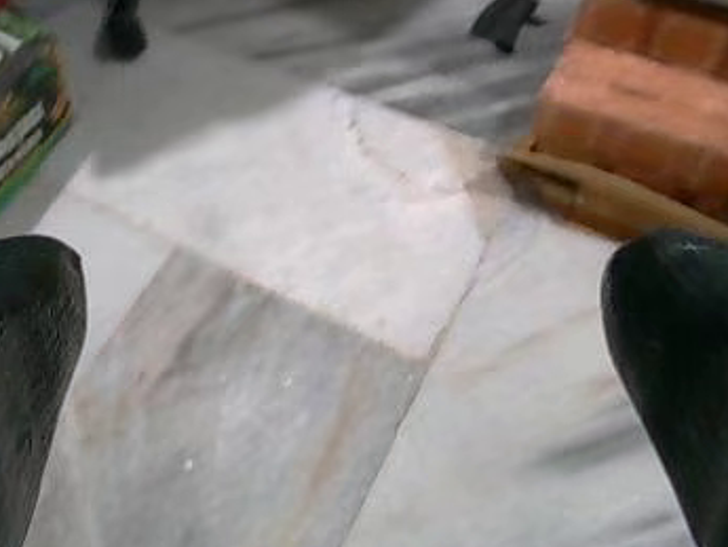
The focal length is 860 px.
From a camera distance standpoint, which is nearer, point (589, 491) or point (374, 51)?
point (589, 491)

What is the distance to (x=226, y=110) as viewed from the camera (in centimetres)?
103.1

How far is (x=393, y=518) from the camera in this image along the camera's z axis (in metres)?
0.782

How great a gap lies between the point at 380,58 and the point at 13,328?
3.422 feet

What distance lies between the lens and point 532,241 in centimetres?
92.9

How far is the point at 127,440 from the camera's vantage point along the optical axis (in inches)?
32.27

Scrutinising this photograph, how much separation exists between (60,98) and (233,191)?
23.5cm

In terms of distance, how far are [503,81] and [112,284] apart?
525 mm

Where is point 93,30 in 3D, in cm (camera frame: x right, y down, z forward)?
(-36.2, -32.4, 110.8)

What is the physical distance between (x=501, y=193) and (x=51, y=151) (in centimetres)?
53.0

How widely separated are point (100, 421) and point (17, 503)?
2.593 ft

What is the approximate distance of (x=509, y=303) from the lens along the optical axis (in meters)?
0.892

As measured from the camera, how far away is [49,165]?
99.1cm

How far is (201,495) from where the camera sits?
79.4 cm

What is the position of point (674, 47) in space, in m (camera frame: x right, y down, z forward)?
(0.309, -0.227, 0.873)

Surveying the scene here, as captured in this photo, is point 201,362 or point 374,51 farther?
point 374,51

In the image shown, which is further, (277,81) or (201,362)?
(277,81)

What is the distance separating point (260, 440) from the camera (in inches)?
32.27

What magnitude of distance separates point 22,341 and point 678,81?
89.7 cm

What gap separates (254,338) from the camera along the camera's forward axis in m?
0.874

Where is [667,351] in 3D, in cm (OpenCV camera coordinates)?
(3.1, 0.8, 9.0)
